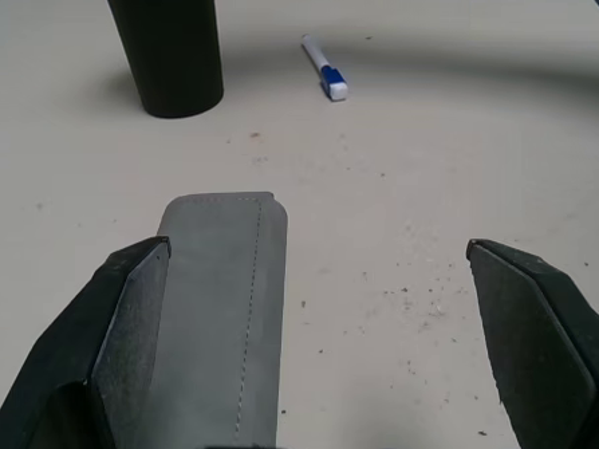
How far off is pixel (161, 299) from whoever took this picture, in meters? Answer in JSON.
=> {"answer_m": 0.112}
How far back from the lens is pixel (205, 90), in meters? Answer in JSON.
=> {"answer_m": 0.360}
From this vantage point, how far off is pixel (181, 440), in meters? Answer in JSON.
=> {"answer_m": 0.160}
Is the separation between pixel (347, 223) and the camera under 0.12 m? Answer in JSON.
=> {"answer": false}
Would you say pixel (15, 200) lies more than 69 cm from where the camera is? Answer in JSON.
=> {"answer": false}
